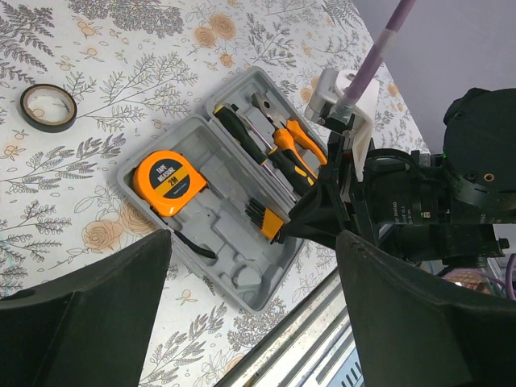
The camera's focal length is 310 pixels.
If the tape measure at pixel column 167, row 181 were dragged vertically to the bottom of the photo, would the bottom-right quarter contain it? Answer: No
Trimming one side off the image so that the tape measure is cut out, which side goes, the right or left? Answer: Left
